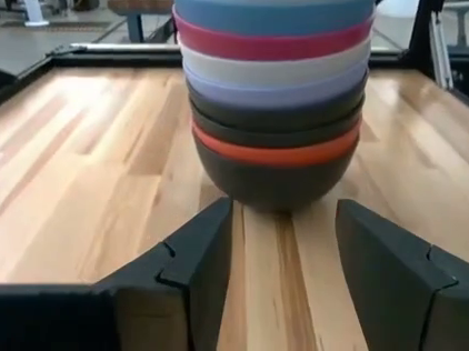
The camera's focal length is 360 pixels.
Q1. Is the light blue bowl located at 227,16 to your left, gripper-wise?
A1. Yes

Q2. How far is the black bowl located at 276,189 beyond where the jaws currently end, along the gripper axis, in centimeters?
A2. 15.4 cm

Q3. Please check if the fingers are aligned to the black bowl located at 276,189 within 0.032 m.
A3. No

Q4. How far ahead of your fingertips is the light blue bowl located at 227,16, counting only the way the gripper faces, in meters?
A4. 0.126 m

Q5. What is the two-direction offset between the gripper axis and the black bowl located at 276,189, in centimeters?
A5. Right 0.3 cm / down 6.4 cm

